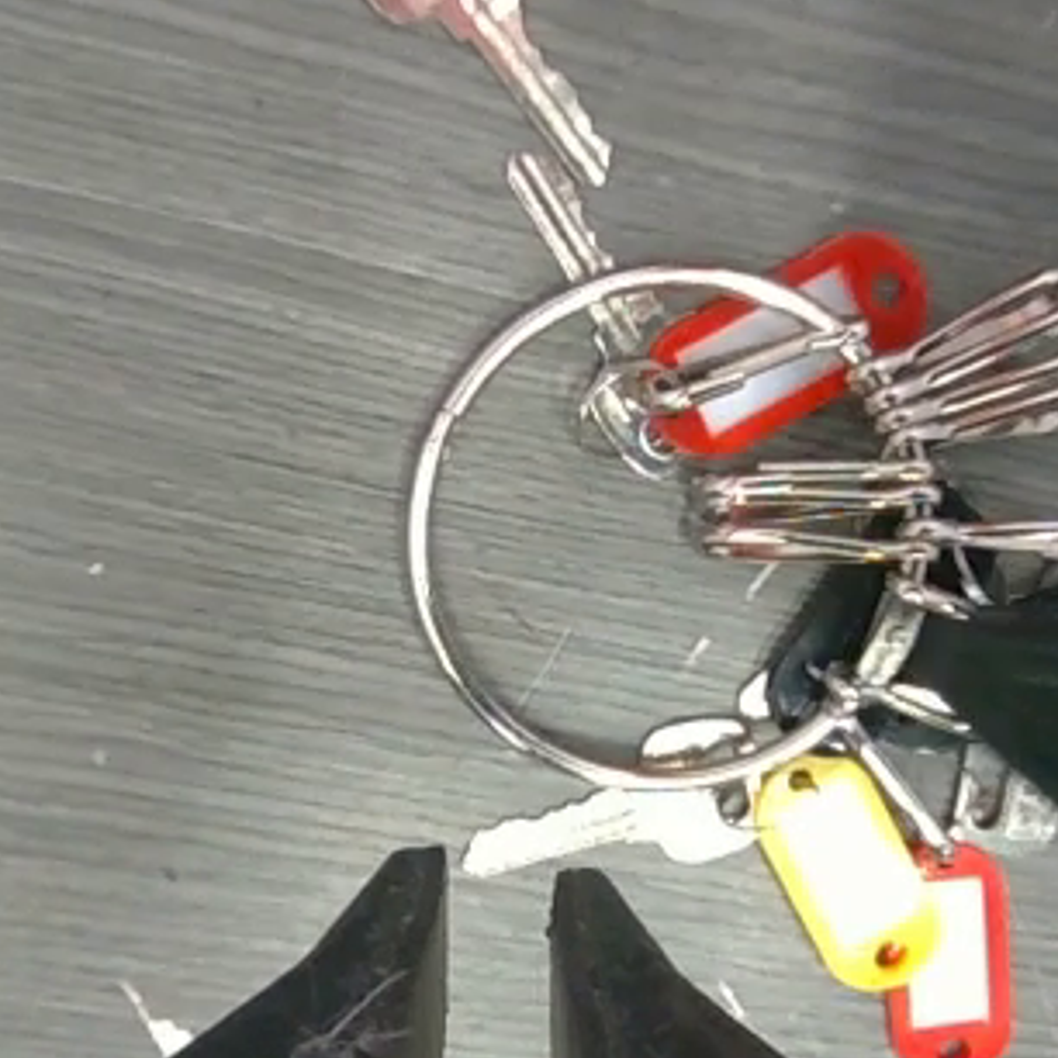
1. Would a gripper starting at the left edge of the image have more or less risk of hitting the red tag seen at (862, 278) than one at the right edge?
less
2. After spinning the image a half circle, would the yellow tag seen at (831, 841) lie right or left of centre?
left
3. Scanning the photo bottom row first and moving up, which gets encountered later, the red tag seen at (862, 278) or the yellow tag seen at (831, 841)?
the red tag
